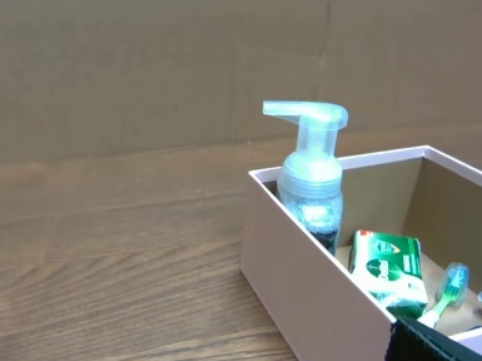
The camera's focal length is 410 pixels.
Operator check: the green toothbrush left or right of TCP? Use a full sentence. Relative to the end effector, the green toothbrush falls on the right.
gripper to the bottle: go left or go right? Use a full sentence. From the hand's current position, the bottle is to the right.
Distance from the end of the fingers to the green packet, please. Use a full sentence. Measured at the fingertips, my distance to the green packet is 31 cm.
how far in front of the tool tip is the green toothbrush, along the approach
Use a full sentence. Along the gripper's pointing direction, the green toothbrush lies ahead of the fingertips by 19 cm.
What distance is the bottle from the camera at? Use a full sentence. Along the camera's viewing axis, the bottle is 28 cm out.
